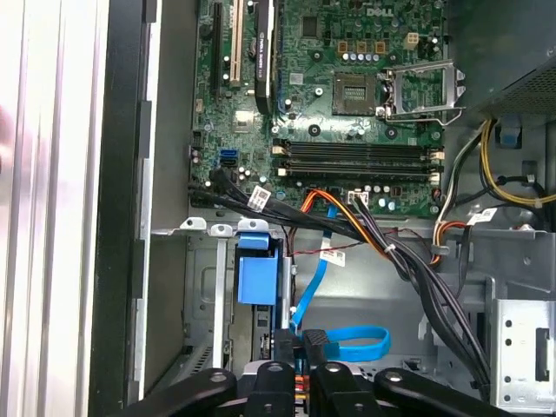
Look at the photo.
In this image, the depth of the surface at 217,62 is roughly 336 millimetres.
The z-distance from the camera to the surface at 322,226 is 279 millimetres.
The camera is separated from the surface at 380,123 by 335 millimetres.
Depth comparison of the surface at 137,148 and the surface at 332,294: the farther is the surface at 332,294.
